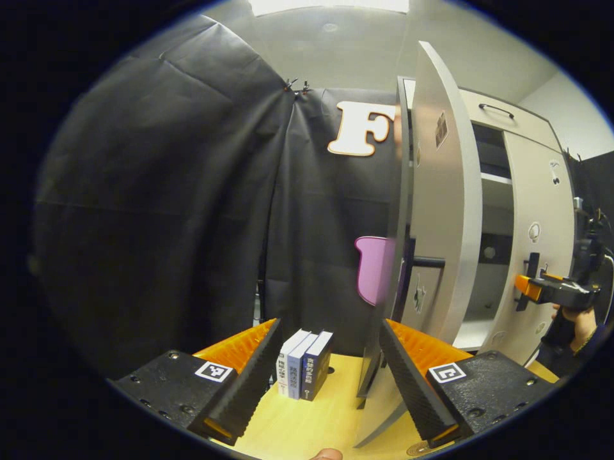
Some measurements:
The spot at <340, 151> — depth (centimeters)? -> Looks like 66.1cm.
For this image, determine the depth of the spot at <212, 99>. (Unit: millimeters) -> Its depth is about 372mm.
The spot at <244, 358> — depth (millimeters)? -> The camera is 83mm from the spot at <244, 358>.
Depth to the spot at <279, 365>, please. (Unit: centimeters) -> Its depth is about 42.9cm.
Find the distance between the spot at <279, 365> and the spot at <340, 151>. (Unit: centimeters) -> My estimate is 78.4cm.
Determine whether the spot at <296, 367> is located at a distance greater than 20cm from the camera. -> Yes
